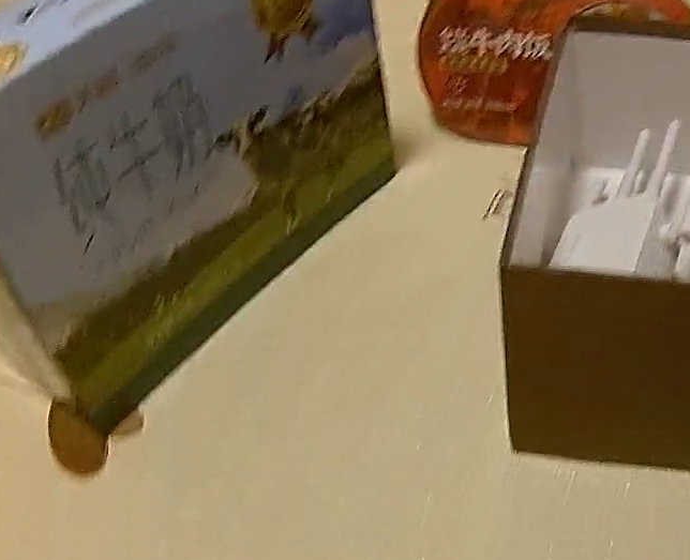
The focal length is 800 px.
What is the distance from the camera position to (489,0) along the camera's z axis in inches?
20.82

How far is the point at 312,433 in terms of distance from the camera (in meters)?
0.401

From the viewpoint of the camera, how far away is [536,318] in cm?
30.3

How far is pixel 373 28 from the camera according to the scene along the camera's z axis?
0.483 m

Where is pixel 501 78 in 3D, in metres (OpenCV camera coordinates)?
(0.105, -0.144, 0.546)

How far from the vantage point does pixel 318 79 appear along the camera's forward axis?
466mm

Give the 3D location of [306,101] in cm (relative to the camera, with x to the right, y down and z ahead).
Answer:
(-2.5, -10.5, 46.4)

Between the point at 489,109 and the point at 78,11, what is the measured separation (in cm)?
30.6

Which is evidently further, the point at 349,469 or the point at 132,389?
the point at 132,389

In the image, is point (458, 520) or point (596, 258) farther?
point (596, 258)

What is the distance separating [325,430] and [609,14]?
32.7 centimetres

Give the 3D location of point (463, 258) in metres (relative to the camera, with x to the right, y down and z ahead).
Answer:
(0.071, -0.013, 0.479)

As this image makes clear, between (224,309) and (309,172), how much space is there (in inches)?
3.81

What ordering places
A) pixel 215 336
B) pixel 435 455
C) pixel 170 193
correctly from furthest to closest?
pixel 215 336, pixel 170 193, pixel 435 455

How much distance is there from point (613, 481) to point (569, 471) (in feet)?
0.070

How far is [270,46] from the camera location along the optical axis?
42.7 centimetres

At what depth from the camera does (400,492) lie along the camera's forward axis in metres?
0.365

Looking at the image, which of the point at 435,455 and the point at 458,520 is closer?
the point at 458,520

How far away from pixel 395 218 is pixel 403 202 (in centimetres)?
1.7

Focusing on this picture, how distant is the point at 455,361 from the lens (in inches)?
16.50

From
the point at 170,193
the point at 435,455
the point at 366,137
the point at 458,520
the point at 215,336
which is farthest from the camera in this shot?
the point at 366,137

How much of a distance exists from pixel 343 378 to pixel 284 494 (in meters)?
0.076

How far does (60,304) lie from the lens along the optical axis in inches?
14.90
